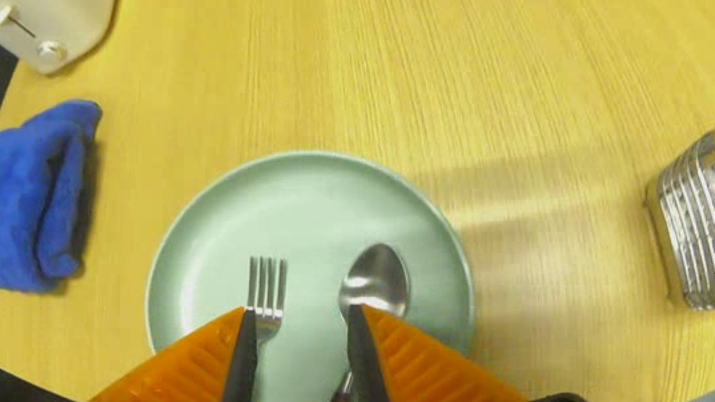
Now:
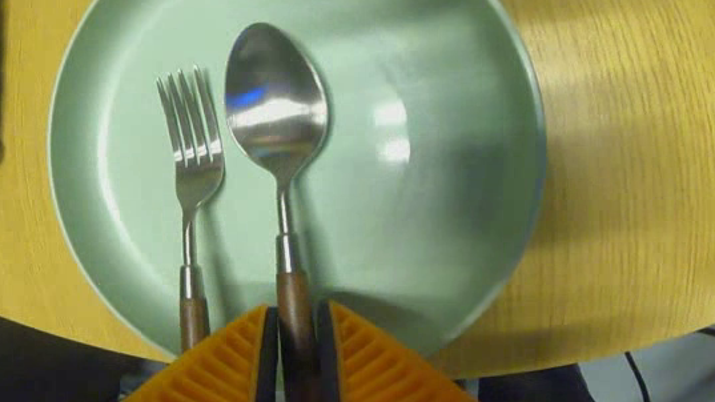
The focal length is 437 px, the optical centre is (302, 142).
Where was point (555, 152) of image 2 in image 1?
[485, 330]
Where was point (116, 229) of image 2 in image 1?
hidden
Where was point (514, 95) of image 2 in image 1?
[459, 296]
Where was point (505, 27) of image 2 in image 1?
[458, 252]
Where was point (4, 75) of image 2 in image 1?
[95, 212]
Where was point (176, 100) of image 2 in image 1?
[246, 271]
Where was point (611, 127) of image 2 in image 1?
[527, 312]
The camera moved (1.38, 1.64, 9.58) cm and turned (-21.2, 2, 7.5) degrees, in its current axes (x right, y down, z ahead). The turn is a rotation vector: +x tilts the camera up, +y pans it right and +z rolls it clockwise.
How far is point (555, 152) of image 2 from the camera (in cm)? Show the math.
Match in image 1: (485, 330)
Lens distortion: too large to triangulate
Estimated depth ≈ 12.9 cm
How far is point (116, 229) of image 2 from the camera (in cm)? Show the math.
Match in image 1: hidden, so can't triangulate
Estimated depth ≈ 18.0 cm
